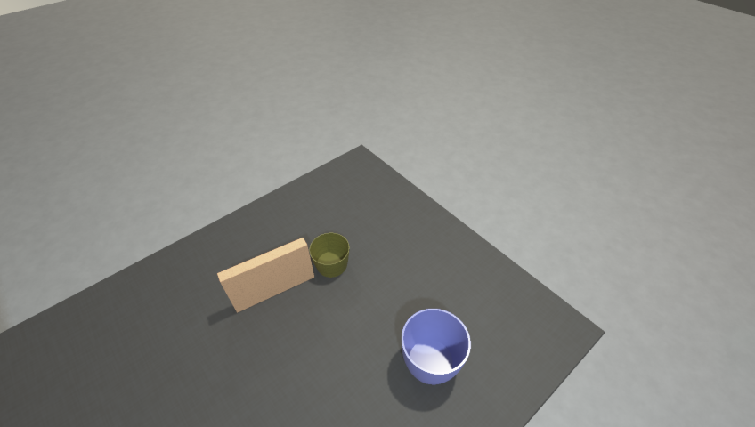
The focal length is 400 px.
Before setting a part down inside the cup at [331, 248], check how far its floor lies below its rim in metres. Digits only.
0.050
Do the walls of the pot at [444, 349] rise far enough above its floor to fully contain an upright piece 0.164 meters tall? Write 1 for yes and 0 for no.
0
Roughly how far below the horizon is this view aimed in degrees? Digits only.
48
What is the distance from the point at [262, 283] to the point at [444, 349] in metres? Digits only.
0.329
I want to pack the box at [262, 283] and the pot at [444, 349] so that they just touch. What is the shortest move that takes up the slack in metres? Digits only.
0.211
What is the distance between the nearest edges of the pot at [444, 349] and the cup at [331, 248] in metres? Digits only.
0.173
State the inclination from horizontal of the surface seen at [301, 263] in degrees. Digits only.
90
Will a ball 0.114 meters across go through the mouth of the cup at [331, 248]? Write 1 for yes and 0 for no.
0
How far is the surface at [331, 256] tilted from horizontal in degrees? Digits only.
1
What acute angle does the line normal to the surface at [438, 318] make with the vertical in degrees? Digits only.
86
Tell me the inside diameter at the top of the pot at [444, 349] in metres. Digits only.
0.096
